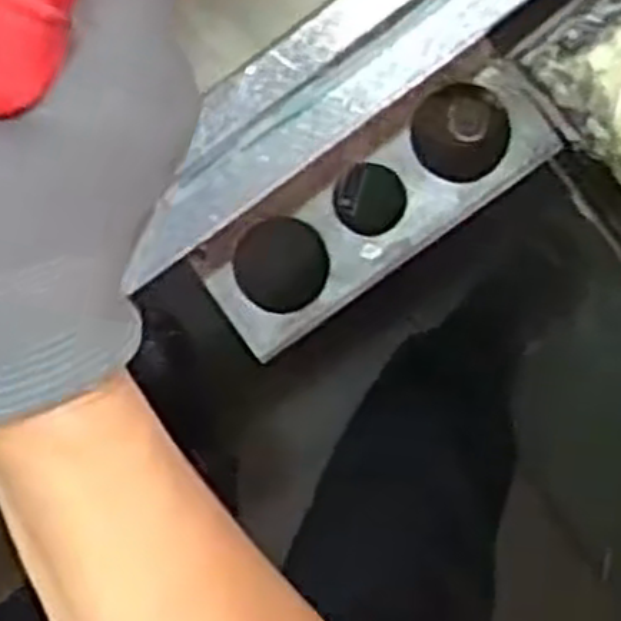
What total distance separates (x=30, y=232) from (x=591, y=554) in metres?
1.25

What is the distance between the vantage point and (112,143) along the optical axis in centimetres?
23.6

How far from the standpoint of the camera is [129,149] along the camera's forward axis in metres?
0.24

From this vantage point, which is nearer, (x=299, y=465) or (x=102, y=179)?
(x=102, y=179)

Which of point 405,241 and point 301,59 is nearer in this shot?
point 301,59

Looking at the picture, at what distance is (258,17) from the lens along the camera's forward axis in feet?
1.23

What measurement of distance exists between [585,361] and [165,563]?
1.05 metres

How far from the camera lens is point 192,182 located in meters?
0.39

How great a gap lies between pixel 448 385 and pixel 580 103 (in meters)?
0.63

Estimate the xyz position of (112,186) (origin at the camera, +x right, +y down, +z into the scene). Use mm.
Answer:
(-42, -27, 239)

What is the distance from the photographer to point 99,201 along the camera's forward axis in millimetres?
240

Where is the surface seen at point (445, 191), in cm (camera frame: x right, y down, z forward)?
(5.3, -4.7, 43.3)

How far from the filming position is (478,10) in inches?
14.63

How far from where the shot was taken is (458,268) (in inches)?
44.05

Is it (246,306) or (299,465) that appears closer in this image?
(246,306)

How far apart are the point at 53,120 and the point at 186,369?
3.184 ft

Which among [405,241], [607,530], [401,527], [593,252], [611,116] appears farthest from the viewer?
[607,530]

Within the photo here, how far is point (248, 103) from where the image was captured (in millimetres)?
382

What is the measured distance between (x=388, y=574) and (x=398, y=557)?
0.02m

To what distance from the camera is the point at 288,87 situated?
0.38 meters

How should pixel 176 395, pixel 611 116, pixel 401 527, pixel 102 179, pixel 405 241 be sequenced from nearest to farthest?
pixel 102 179 → pixel 611 116 → pixel 405 241 → pixel 401 527 → pixel 176 395

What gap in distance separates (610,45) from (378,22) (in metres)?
0.08

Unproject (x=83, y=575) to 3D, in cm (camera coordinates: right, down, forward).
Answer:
(-5.5, 6.5, 28.5)
